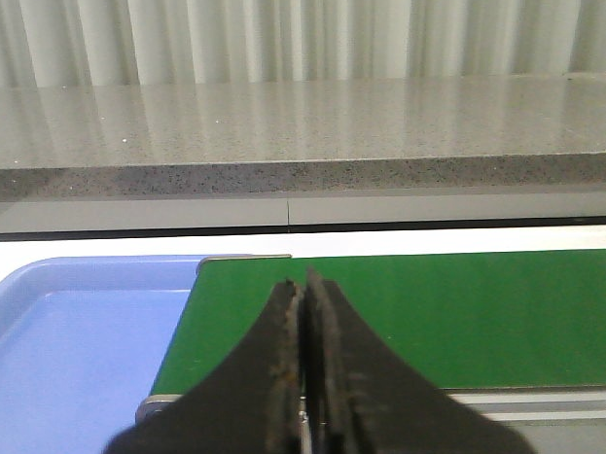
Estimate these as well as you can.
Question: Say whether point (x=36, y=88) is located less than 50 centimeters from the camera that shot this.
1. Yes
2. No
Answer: 2

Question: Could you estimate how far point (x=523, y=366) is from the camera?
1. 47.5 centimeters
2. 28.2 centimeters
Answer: 2

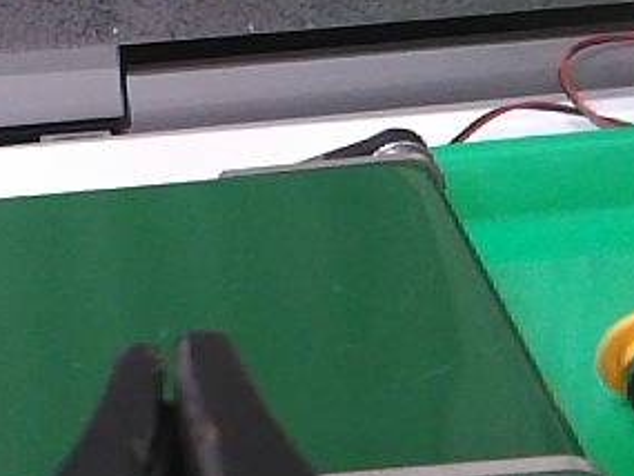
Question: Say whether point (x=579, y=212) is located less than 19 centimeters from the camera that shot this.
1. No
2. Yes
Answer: 1

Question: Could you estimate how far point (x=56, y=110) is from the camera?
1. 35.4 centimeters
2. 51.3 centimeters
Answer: 2

